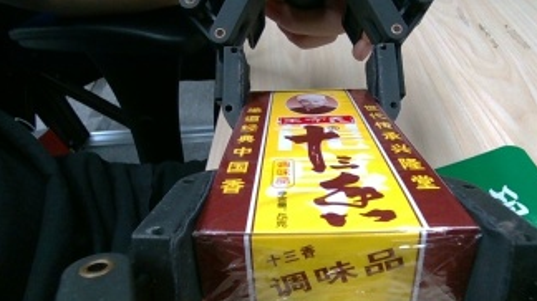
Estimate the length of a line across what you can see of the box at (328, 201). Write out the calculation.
Physical span ≈ 5.8 cm
Opposite edges: (205, 203), (454, 199)
Span in pixels = sqrt((454 - 205)^2 + (203 - 199)^2) = 249 px
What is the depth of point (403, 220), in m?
0.077
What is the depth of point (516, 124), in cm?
26.7
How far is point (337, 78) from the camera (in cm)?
34.1
